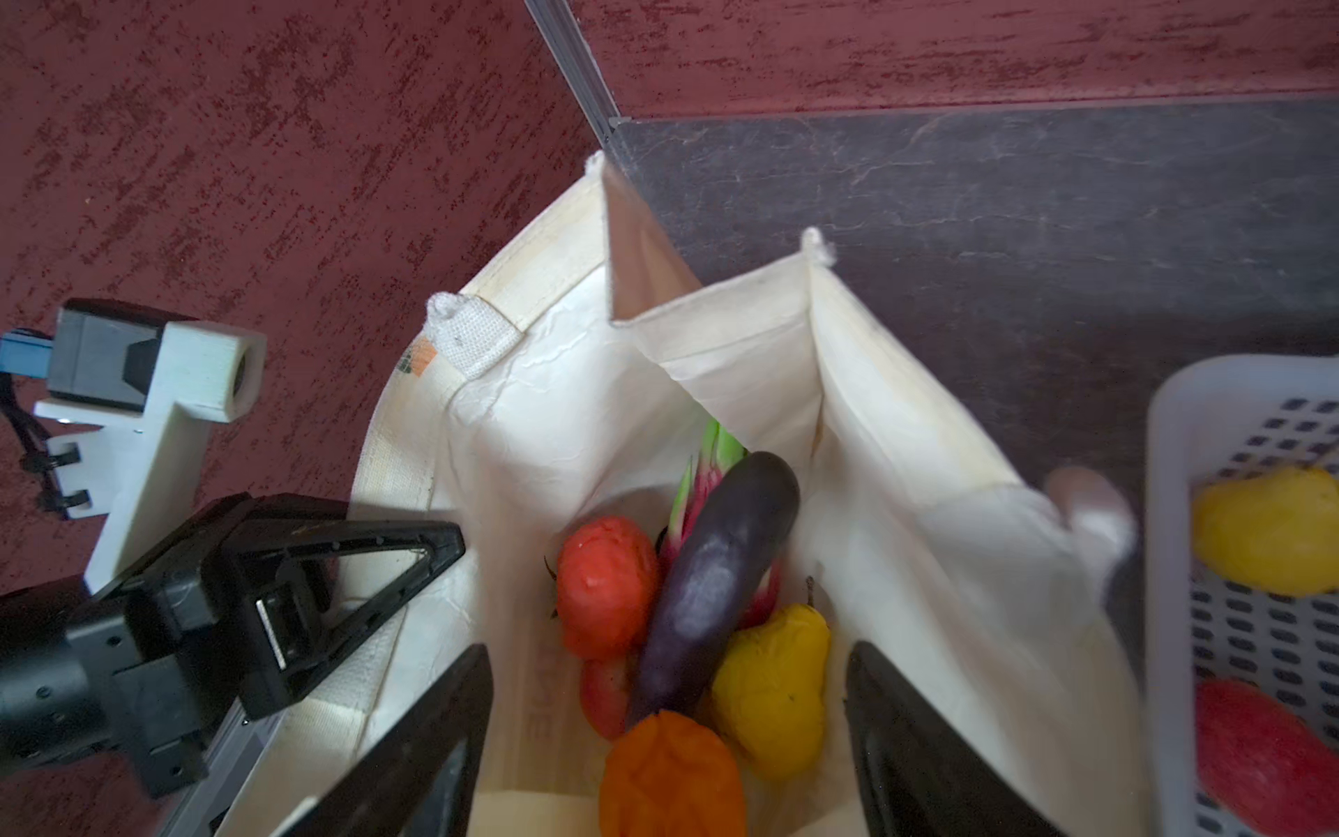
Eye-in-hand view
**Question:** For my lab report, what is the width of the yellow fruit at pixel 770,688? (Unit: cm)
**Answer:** 6.3 centimetres.

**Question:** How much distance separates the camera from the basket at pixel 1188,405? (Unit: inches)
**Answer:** 8.8 inches.

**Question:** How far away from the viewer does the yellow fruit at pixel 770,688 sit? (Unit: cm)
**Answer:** 24.3 centimetres.

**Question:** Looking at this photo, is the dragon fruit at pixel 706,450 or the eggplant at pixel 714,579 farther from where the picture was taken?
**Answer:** The dragon fruit.

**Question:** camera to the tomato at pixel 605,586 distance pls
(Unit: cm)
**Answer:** 26.3 centimetres.

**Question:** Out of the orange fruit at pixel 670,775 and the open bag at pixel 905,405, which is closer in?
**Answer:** The open bag.

